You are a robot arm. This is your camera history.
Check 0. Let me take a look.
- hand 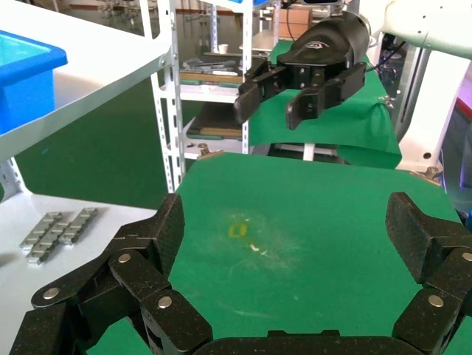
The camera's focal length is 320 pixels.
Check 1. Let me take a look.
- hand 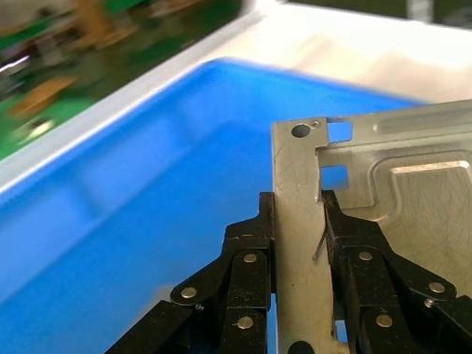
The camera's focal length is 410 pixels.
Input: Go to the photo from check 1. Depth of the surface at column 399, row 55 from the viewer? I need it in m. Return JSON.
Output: {"result_m": 0.58}
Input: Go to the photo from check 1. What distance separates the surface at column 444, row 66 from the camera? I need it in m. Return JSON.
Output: {"result_m": 0.53}
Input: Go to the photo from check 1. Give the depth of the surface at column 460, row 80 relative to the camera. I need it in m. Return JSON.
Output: {"result_m": 0.50}
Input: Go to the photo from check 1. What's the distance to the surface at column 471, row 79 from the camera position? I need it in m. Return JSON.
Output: {"result_m": 0.50}
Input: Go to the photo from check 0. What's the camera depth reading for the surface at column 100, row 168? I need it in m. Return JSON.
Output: {"result_m": 2.20}
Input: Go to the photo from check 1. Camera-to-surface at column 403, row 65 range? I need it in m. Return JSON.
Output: {"result_m": 0.55}
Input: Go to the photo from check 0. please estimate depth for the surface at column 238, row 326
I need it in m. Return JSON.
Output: {"result_m": 0.43}
